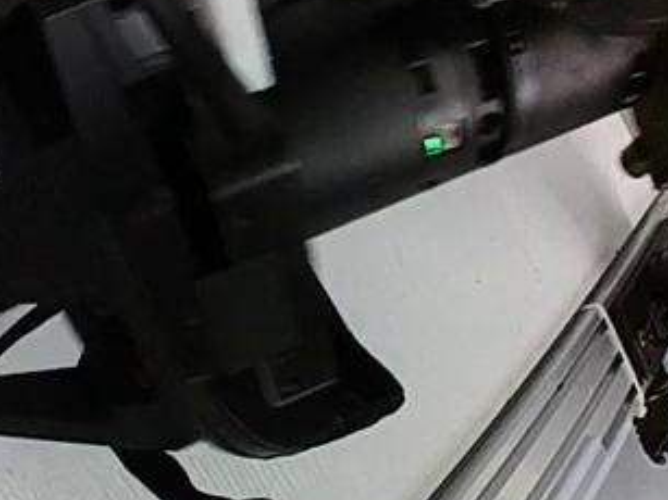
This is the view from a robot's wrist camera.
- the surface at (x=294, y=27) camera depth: 14.1 cm
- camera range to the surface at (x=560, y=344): 50.6 cm
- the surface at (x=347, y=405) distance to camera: 27.5 cm
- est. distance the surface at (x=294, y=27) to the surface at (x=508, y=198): 39.7 cm
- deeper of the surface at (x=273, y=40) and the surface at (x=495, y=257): the surface at (x=495, y=257)
